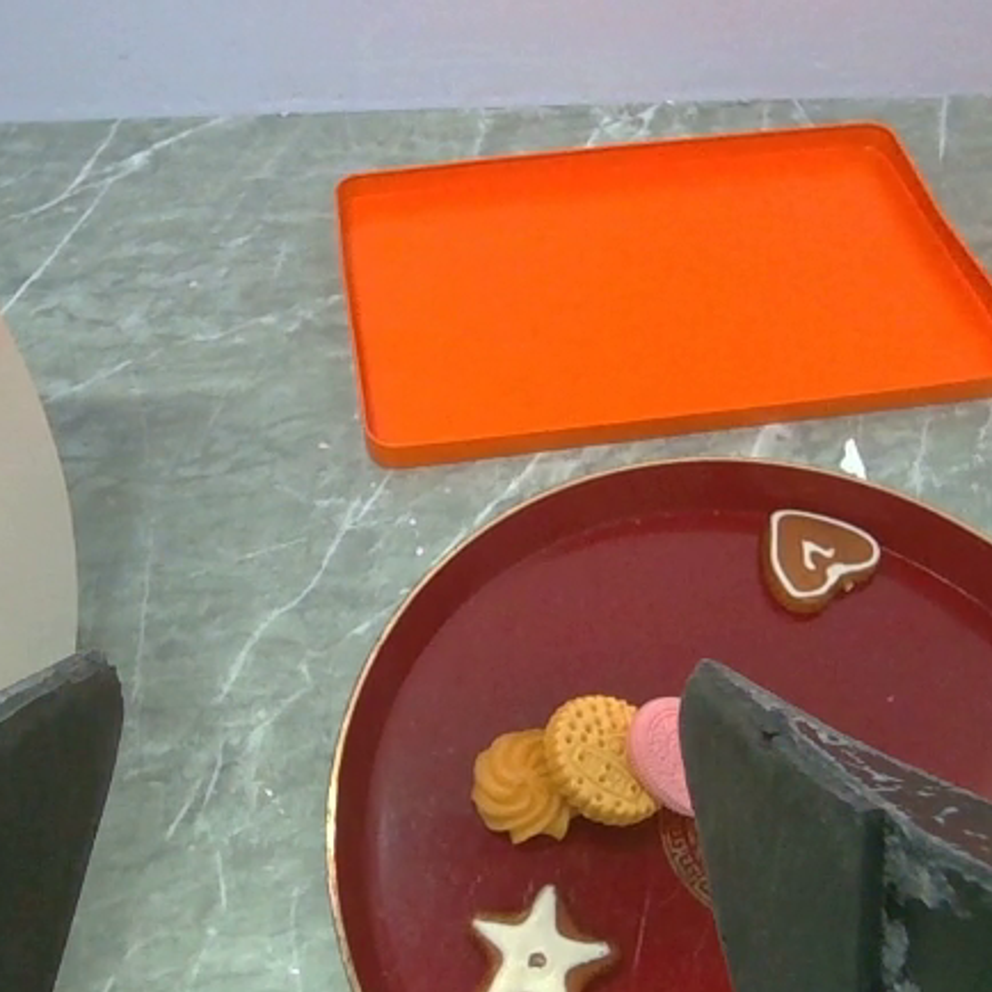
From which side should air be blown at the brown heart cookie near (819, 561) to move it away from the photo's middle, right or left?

left

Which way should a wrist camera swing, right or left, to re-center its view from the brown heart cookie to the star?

left

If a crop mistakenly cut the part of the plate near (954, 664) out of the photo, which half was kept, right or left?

left

